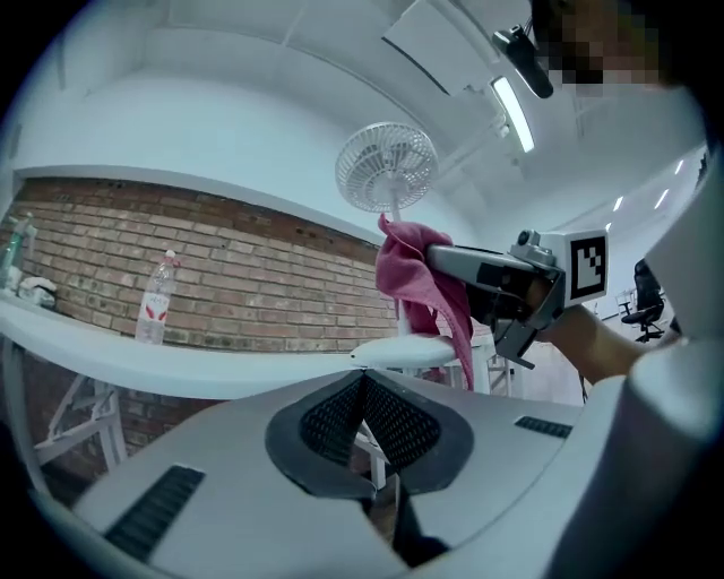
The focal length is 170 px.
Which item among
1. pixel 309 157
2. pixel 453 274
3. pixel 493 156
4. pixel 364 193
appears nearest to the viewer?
pixel 453 274

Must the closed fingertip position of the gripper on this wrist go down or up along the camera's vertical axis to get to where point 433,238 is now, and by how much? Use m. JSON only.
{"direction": "up", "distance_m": 0.111}

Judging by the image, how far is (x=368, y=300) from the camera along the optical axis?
100.2 centimetres

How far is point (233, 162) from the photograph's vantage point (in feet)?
2.00

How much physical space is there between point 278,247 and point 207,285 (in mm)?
367

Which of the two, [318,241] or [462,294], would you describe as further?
[318,241]

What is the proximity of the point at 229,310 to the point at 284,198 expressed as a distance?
22.20 inches

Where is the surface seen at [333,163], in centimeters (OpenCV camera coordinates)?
(-19.4, -90.5, 103.9)

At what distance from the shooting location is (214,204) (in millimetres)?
628

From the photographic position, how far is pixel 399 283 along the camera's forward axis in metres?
0.17

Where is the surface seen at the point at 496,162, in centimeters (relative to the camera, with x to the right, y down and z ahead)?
(220.0, -209.4, 194.0)

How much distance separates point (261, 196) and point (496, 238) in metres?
3.67

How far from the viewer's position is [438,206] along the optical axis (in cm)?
201.3

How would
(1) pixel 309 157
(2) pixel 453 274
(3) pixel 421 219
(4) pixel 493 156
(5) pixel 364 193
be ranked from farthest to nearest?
(4) pixel 493 156
(3) pixel 421 219
(1) pixel 309 157
(5) pixel 364 193
(2) pixel 453 274

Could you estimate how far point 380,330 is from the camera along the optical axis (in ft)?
3.23

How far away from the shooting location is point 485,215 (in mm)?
2866

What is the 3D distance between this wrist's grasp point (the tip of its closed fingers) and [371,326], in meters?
0.86

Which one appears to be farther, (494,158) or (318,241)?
(494,158)

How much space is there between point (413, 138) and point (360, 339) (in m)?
0.85

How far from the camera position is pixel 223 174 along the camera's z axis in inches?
22.27

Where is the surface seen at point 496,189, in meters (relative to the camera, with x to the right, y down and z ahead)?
(2.711, -2.037, 2.589)

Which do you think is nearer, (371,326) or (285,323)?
(285,323)

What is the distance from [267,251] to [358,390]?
2.674ft

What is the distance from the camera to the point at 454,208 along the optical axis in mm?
2518

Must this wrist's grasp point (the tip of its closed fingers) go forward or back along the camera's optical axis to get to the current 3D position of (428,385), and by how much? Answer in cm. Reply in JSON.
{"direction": "back", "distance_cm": 2.5}

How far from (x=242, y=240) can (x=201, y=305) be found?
34.1cm

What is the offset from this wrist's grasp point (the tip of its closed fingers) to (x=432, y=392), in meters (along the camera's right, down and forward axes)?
(0.028, -0.002, -0.035)
